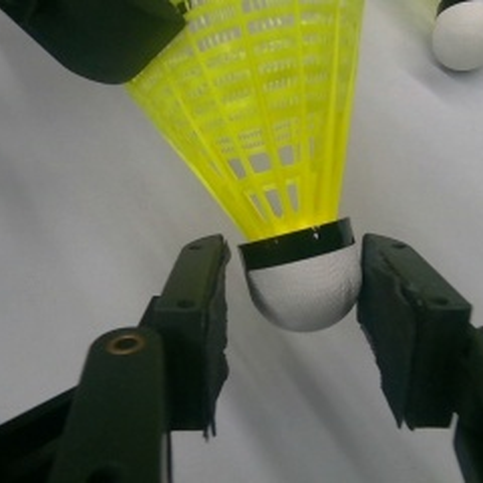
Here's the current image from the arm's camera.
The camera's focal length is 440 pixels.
What width must the gripper clear to close on the cork at column 304, row 292, in cm?

Width-wise, the cork at column 304, row 292 comes in at 2 centimetres.

Estimate the camera's range to the cork at column 304, row 292. Answer in cm.

The cork at column 304, row 292 is at a depth of 8 centimetres.

